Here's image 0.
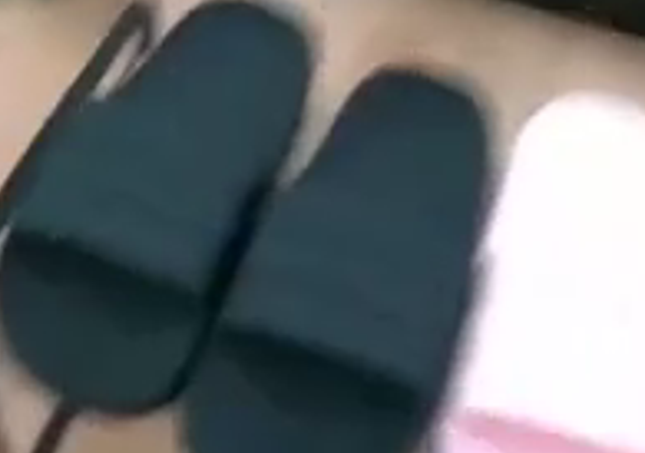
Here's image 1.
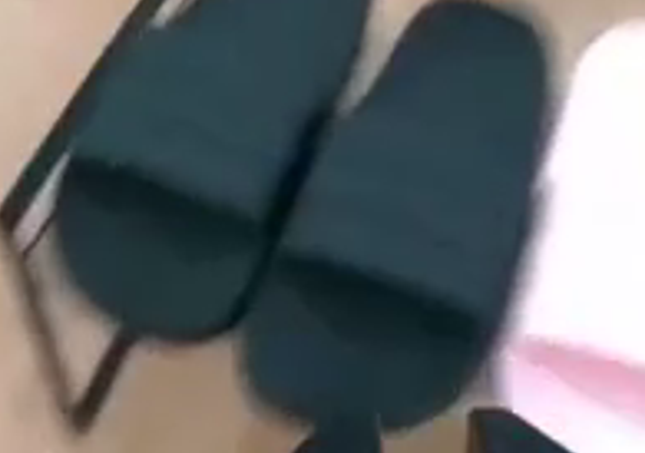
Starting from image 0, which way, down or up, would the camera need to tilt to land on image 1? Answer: down
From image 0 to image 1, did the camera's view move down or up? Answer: down
